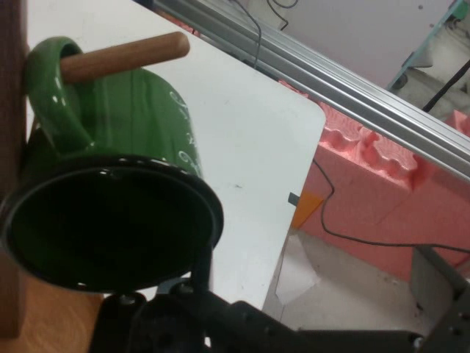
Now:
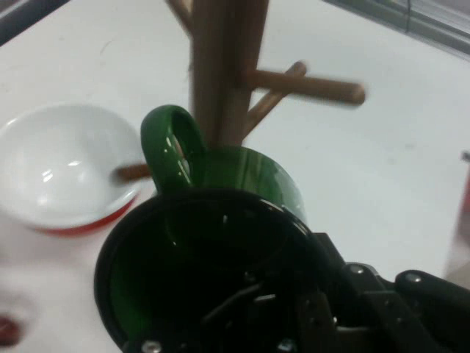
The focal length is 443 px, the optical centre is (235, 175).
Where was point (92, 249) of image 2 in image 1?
out of view
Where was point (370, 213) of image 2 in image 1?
hidden
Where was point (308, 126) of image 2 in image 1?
hidden
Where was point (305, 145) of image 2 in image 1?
hidden
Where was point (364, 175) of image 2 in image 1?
hidden
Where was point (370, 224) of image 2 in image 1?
hidden
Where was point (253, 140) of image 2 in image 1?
hidden
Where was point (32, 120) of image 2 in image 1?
out of view
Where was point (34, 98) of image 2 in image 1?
out of view
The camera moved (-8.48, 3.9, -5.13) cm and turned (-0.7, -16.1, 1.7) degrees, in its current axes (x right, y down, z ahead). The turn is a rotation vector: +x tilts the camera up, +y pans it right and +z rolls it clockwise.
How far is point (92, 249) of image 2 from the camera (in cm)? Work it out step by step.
In image 1: out of view, so can't triangulate
Depth by eye ≈ 42.1 cm
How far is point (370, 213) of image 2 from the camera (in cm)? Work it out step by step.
In image 1: hidden, so can't triangulate
Depth by eye ≈ 48.9 cm
